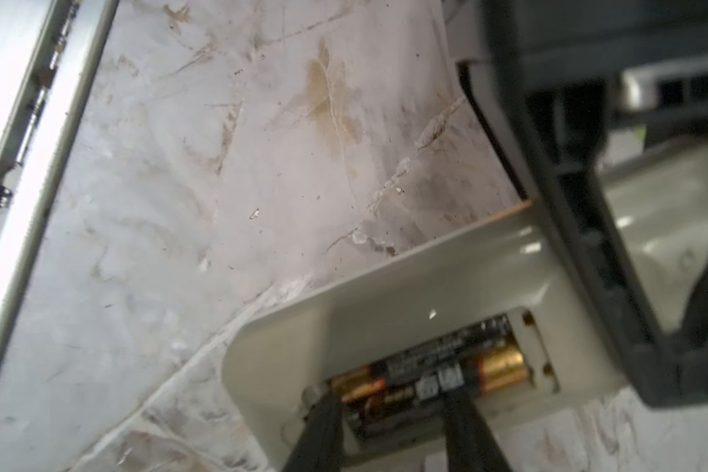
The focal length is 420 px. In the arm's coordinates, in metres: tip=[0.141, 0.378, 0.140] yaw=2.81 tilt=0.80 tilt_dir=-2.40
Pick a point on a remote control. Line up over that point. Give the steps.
Remote control: at (421, 279)
Spot straight below the gripper: (386, 410)
Error right in the picture ≈ 0.005 m
Error up in the picture ≈ 0.028 m
Picture right, in the arm's axes = (cos(yaw), sin(yaw)) = (cos(2.81), sin(2.81)) = (-0.946, 0.326)
Picture up, in the arm's axes = (-sin(yaw), cos(yaw)) = (-0.326, -0.946)
Move = error right * picture right + error up * picture up = 0.005 * (-0.946, 0.326) + 0.028 * (-0.326, -0.946) = (-0.014, -0.025) m
New position = tip + move = (0.141, 0.378) + (-0.014, -0.025) = (0.127, 0.353) m
Distance to move = sqrt((-0.014)^2 + (-0.025)^2) = 0.029 m
Lined up before moving (within 0.02 m)? 0.029 >= 0.02, so no
